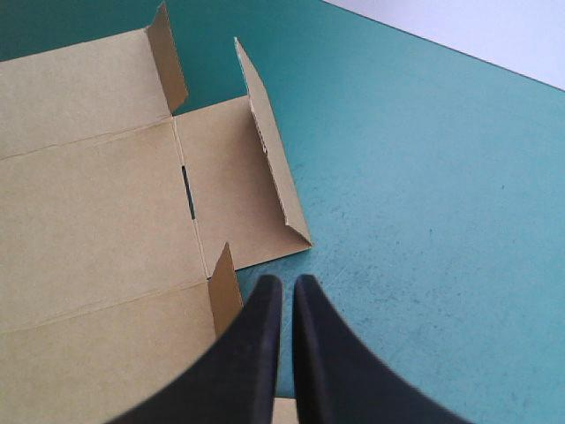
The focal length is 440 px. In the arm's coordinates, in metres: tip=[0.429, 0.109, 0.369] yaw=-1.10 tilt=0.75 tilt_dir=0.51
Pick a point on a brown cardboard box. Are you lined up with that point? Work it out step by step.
Brown cardboard box: at (110, 306)
Spot straight below the gripper: (291, 350)
Offset right in the image ≈ -0.167 m
Offset up in the image ≈ 0.034 m
Image right, in the arm's axes = (cos(yaw), sin(yaw)) = (cos(-1.10), sin(-1.10)) = (0.454, -0.891)
Image up, in the arm's axes = (-sin(yaw), cos(yaw)) = (0.891, 0.454)
Move = offset right × image right + offset up × image up = -0.167 × (0.454, -0.891) + 0.034 × (0.891, 0.454) = (-0.046, 0.164) m
Target = tip + move = (0.429, 0.109) + (-0.046, 0.164) = (0.383, 0.273) m
Length of the move = √((-0.046)² + 0.164²) = 0.170 m
Lined up (within 0.02 m)? 0.170 ≥ 0.02, so no
